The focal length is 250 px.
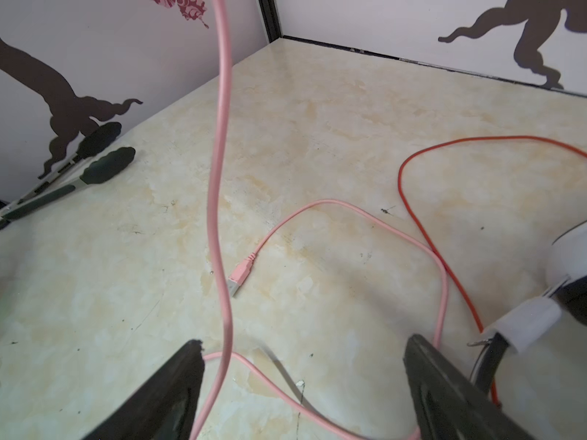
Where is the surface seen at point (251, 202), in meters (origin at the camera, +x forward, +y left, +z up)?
(0.334, 0.056, 0.023)

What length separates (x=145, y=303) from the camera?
0.939 ft

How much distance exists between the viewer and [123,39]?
51.3 centimetres

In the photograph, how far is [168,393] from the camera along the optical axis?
2.96 inches

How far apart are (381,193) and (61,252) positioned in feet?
1.47

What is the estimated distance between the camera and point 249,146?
405 mm

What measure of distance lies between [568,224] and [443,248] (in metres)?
0.11

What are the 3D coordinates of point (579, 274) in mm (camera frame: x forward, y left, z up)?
(147, -178, -31)

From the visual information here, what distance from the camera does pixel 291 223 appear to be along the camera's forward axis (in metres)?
0.30

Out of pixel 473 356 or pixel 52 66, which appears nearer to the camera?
pixel 473 356

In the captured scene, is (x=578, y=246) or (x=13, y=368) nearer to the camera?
(x=578, y=246)

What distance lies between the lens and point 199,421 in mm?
210

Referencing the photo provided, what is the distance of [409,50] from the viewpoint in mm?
462

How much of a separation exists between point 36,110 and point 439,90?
736 mm

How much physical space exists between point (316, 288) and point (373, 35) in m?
0.52

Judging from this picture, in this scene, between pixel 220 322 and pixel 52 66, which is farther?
pixel 52 66

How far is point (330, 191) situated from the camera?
1.021 ft

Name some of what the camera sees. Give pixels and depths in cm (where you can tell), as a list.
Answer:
- pink cable (220, 152)
- tabletop (305, 114): 42.3 cm
